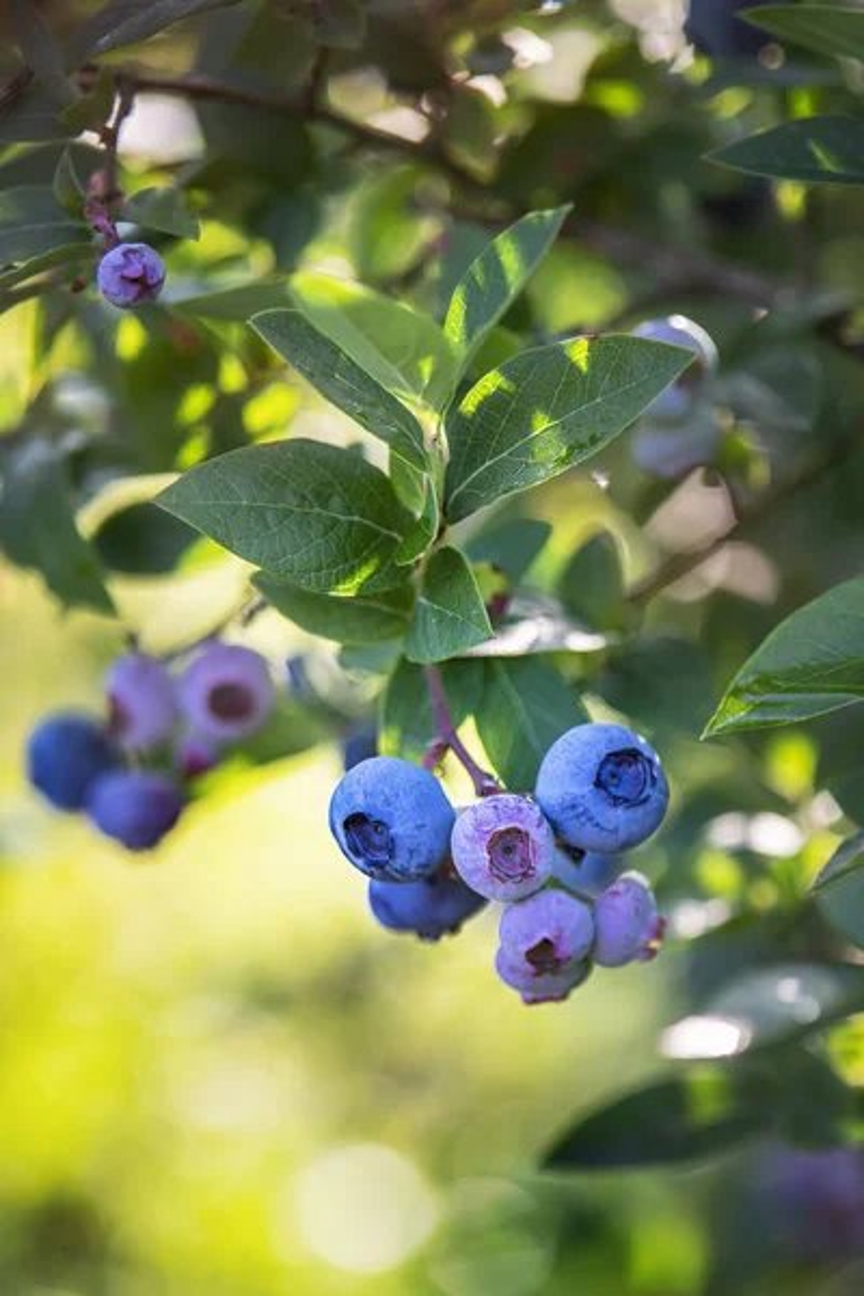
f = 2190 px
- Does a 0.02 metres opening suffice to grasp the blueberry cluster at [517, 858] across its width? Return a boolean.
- False
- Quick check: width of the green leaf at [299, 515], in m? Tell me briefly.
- The green leaf at [299, 515]: about 0.015 metres.
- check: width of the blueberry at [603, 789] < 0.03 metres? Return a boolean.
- True
